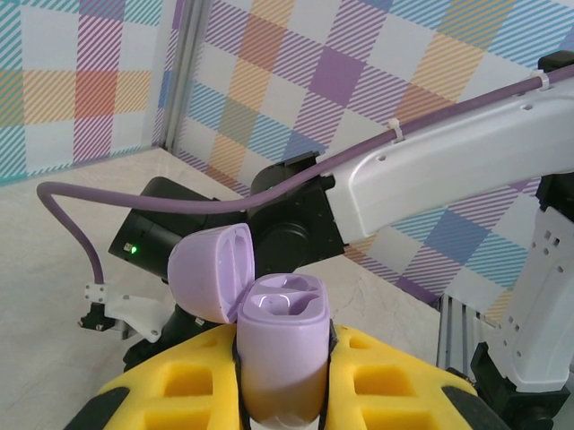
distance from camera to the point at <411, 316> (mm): 630
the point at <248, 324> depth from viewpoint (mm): 69
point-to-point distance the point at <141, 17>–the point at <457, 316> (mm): 835
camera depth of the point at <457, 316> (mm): 680
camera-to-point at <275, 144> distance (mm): 790
